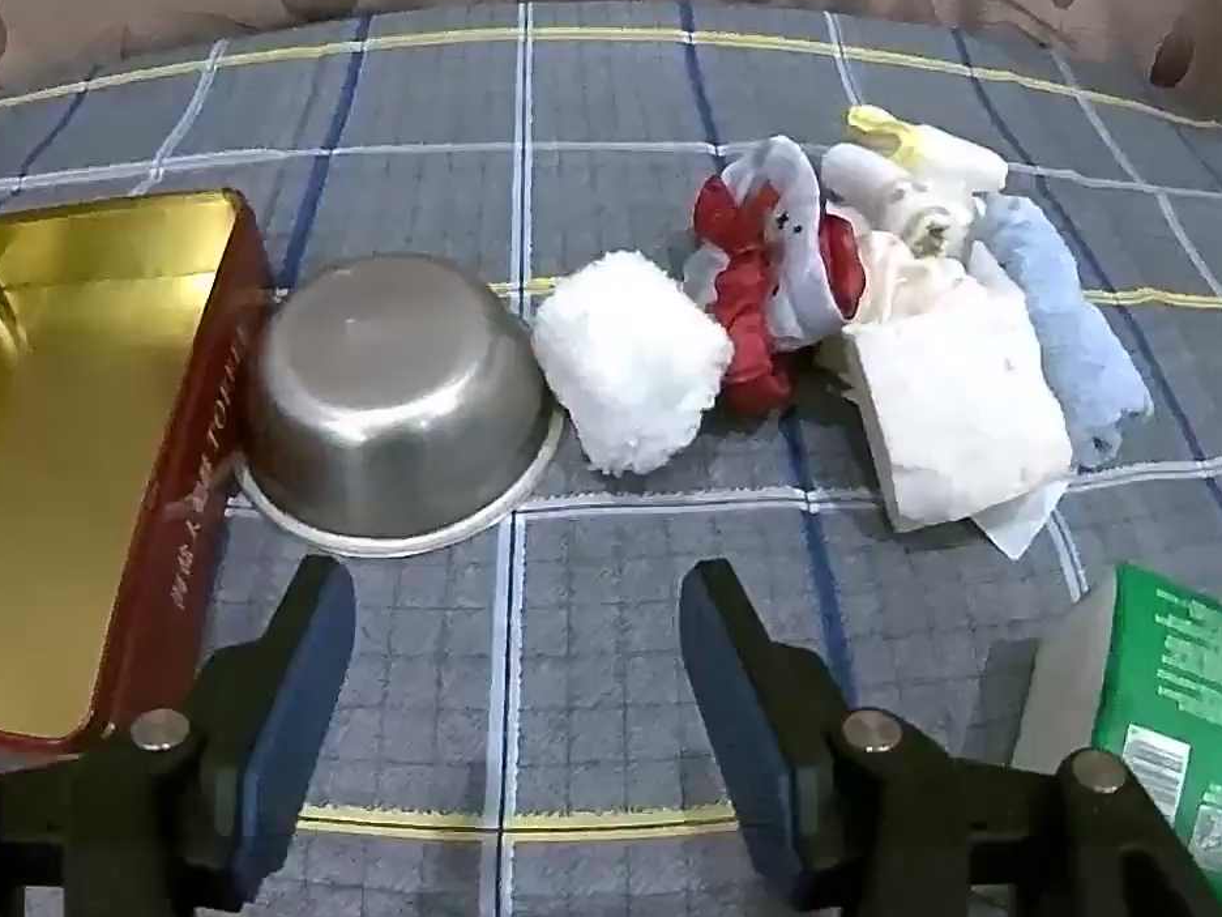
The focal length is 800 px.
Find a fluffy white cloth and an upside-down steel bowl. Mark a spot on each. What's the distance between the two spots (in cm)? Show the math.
Fluffy white cloth: pixel (631, 372), depth ≈ 25.5 cm
Upside-down steel bowl: pixel (398, 412), depth ≈ 25.4 cm
Offset across the image ≈ 7.5 cm
Depth offset = 25.5 - 25.4 = 0.1 cm
Straight-line distance = √(offset across the image² + depth offset²) = √(7.5² + 0.1²) = 7.5 cm
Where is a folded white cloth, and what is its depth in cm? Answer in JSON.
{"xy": [964, 425], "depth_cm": 23.6}
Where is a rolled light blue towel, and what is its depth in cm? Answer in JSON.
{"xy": [1081, 346], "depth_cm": 24.8}
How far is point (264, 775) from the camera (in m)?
0.073
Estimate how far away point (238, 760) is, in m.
0.072
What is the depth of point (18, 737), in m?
0.166
